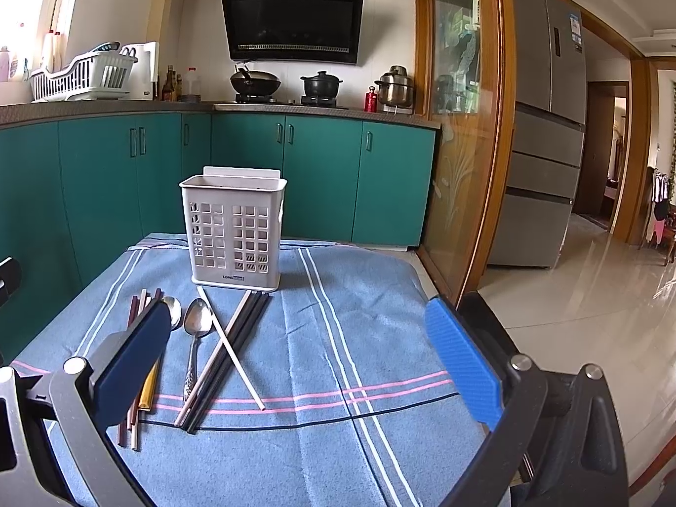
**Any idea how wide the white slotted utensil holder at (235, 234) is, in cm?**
13.9 centimeters

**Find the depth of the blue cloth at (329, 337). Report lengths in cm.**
35.3 centimeters

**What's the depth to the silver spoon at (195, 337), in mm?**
330 millimeters

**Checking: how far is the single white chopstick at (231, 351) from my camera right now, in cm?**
30.1 centimeters

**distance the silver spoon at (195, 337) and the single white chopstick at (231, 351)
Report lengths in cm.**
5.8 centimeters

